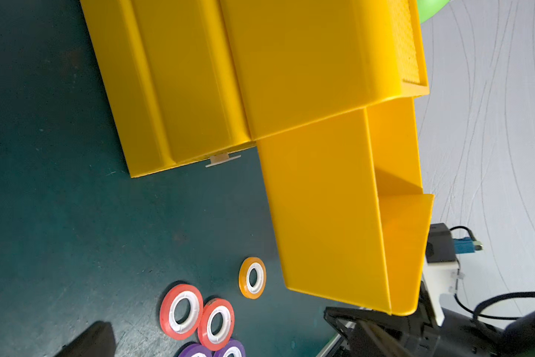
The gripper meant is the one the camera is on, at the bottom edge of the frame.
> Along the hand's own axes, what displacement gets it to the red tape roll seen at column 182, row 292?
left by 55 millimetres, then down by 116 millimetres, then forward by 131 millimetres
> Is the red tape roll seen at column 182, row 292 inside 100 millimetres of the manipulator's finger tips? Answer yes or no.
no
